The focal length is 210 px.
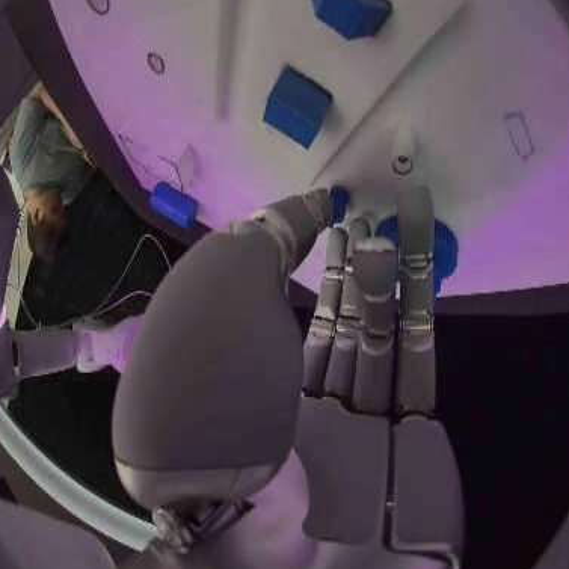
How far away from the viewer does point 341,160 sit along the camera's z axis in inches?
3.98

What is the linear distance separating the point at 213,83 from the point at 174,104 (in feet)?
0.137

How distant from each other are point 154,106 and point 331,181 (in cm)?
13.0

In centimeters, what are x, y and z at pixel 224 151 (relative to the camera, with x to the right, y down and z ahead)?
(-4.5, -7.9, 13.6)

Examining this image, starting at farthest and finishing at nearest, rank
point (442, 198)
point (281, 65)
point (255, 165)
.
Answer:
point (255, 165) → point (442, 198) → point (281, 65)

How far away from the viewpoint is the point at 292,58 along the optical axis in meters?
0.059

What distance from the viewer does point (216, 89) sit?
8.3 cm

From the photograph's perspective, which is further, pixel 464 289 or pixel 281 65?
pixel 464 289

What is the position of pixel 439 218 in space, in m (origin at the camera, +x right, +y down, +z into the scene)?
(0.093, -0.031, 0.100)

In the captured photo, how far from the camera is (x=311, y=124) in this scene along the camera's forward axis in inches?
2.53

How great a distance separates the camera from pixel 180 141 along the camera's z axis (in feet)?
0.444

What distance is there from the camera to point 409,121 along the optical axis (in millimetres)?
65

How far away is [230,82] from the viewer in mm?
84

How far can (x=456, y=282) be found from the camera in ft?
0.462

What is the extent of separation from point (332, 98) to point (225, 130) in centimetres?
7.9

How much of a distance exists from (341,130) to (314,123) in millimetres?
21

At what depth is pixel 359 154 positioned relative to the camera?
0.303ft

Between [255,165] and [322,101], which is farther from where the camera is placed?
[255,165]

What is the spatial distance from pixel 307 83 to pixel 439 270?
0.396 feet

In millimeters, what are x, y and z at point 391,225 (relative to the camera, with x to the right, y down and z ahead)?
(68, -29, 117)

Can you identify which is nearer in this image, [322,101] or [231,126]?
[322,101]

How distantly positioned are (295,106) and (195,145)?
0.377ft

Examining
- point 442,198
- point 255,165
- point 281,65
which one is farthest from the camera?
point 255,165
